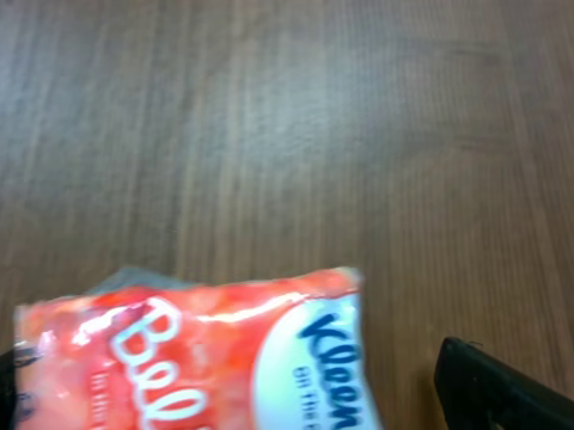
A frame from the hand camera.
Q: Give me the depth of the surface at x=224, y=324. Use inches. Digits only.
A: 2.8
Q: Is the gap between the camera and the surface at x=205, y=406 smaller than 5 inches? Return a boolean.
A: true
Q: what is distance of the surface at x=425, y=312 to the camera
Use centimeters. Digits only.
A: 11.2
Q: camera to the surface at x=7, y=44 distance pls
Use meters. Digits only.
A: 0.116
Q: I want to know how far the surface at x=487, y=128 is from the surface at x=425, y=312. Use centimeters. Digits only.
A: 6.4
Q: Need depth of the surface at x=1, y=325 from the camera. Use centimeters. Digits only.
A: 9.5
